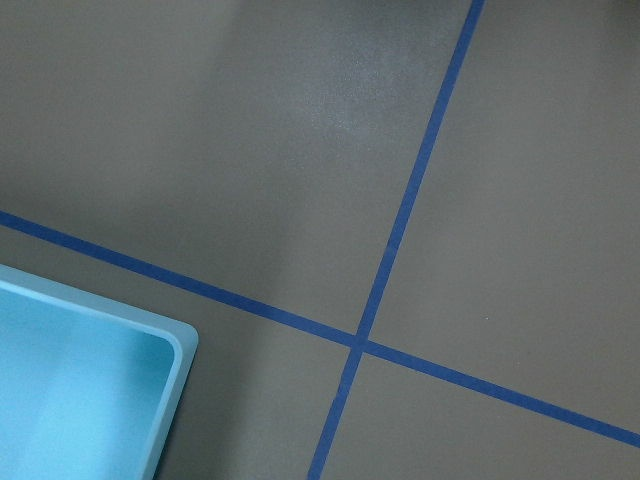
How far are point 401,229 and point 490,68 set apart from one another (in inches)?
6.21

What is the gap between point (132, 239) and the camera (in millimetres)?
362

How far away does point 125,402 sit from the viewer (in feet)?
1.157

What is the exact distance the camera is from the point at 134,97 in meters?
0.370

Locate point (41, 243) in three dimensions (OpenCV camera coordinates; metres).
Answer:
(-0.217, 0.004, 0.358)

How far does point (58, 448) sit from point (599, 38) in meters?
0.554

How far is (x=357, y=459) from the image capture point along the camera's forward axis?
36.1 cm

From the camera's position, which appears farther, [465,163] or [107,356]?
[465,163]

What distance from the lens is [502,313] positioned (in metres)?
0.376

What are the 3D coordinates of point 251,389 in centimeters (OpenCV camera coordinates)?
(-5.4, 11.8, 36.0)

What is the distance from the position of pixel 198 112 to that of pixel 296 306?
0.175 m

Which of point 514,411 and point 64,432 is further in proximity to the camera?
point 514,411

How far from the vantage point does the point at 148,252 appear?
1.189 ft

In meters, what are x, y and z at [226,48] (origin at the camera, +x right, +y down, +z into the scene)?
(-0.077, -0.156, 0.378)

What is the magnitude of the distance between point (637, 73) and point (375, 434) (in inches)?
14.90

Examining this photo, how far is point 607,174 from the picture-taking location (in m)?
0.389

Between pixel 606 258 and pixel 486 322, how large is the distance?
11.6 cm

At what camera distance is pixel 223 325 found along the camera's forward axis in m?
0.362

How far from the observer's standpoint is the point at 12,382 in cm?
34.9

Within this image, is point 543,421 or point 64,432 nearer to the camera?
point 64,432

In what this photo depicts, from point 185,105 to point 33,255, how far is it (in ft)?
0.546
